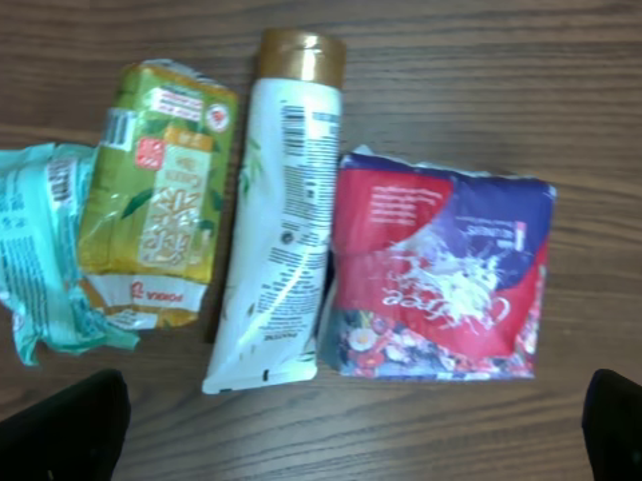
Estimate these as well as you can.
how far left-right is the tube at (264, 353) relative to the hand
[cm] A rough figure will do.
5 centimeters to the left
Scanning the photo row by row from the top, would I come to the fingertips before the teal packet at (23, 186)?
no
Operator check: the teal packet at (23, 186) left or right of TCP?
left
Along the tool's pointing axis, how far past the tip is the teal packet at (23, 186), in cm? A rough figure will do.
approx. 15 centimeters
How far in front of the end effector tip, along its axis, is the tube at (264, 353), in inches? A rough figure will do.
approx. 5 inches
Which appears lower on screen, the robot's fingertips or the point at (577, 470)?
the point at (577, 470)
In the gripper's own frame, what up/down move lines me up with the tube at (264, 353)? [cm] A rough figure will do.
10 centimeters down
